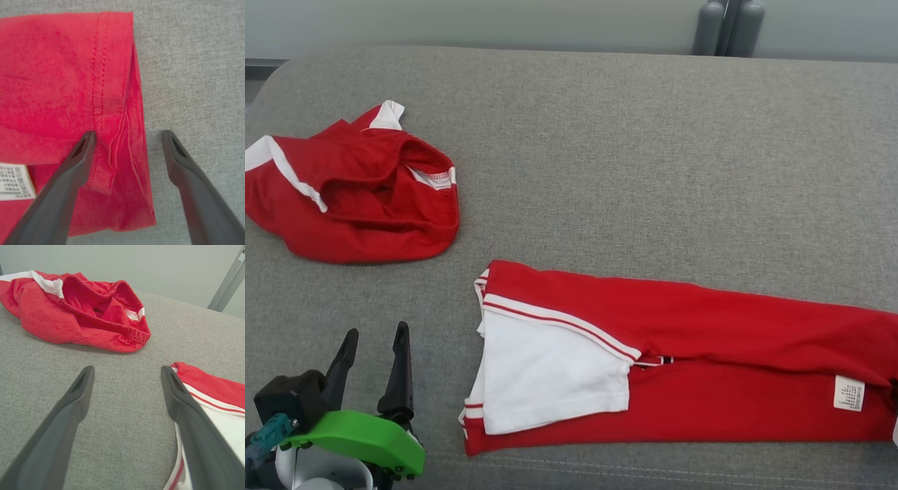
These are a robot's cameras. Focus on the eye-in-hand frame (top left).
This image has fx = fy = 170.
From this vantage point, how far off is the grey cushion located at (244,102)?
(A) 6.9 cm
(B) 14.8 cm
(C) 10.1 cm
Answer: C
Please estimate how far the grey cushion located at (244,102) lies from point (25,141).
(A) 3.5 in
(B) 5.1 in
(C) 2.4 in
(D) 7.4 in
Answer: B
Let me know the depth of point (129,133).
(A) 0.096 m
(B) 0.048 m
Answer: A
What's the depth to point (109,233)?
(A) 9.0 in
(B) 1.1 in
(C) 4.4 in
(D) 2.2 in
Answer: C
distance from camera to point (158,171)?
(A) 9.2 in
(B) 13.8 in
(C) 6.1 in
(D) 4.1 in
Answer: D
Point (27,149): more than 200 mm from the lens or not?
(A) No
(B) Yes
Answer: A
